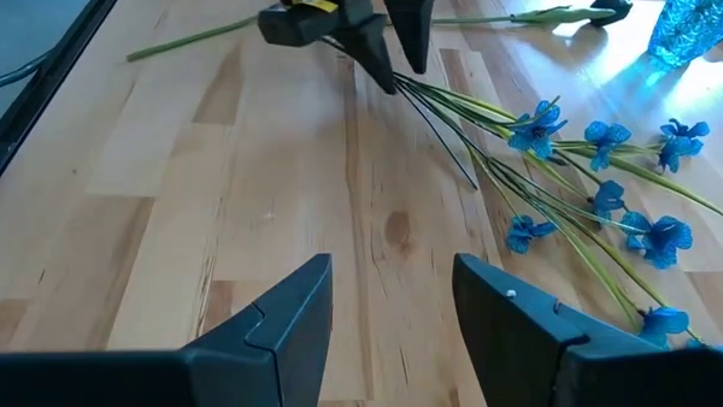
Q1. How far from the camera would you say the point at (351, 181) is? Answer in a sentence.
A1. That's 27.6 cm.

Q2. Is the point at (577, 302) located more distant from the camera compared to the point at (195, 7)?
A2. no

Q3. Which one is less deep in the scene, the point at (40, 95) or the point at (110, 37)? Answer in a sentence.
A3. The point at (40, 95) is in front.

